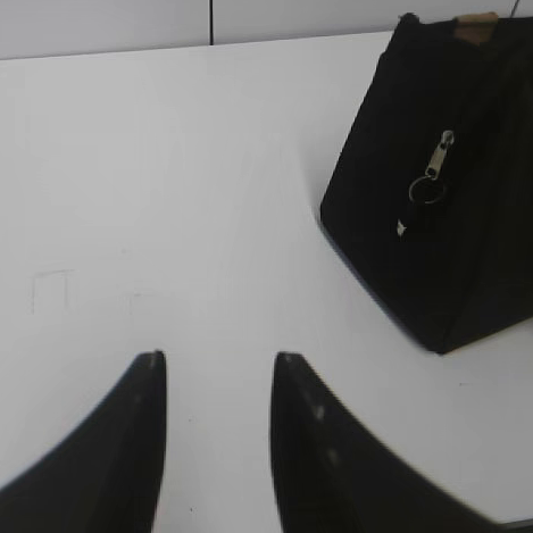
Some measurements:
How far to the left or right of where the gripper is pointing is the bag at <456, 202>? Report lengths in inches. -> 5.3 in to the right.
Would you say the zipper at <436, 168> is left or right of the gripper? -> Right.
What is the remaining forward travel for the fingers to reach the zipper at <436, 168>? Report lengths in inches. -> 8.2 in.
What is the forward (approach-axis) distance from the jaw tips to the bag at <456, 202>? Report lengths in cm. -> 19.7 cm.
